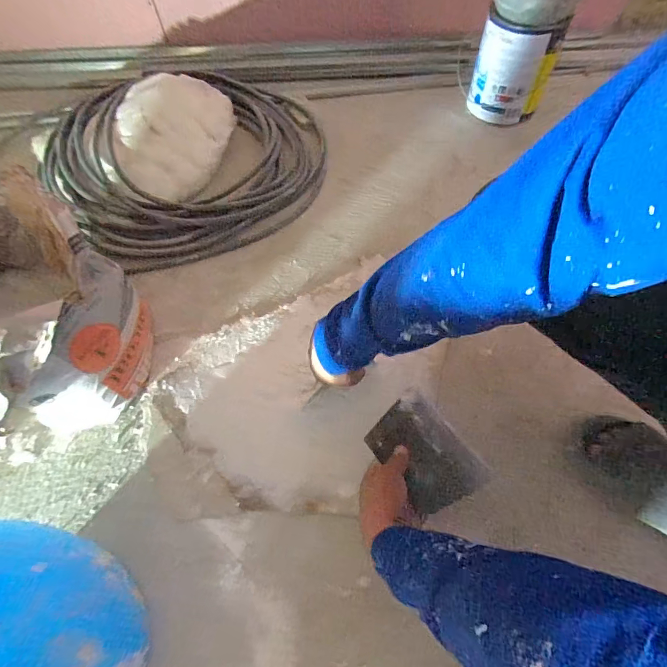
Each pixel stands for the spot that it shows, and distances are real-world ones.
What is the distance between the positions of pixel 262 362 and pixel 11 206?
1.252ft

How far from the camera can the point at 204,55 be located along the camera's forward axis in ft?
3.61

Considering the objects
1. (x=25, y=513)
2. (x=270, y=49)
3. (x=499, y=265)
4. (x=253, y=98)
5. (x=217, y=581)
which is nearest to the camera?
(x=499, y=265)

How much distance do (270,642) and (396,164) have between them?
0.91m

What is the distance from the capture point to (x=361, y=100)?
103.5 centimetres

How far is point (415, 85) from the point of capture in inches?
41.48

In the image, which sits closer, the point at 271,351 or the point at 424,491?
the point at 424,491

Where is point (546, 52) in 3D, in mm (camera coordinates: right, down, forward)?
(433, -571, 811)

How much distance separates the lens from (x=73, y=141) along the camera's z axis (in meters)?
0.82

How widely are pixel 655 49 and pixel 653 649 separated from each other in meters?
0.29

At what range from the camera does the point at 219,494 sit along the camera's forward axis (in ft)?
1.89

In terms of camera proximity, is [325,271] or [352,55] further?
[352,55]

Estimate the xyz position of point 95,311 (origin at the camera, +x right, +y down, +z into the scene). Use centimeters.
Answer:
(-30.8, -2.8, 51.8)

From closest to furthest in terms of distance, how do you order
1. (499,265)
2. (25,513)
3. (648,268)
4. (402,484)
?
(648,268)
(499,265)
(402,484)
(25,513)

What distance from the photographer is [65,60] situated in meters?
1.13

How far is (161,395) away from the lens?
653 millimetres

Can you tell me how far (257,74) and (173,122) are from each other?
342 mm

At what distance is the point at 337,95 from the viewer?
3.414ft

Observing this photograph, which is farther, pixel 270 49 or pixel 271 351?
pixel 270 49

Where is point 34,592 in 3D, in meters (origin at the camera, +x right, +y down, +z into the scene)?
(-0.276, 0.239, 0.369)

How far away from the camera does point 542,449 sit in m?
0.58

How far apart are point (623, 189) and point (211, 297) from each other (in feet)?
2.13

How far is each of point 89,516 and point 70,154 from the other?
2.289 ft
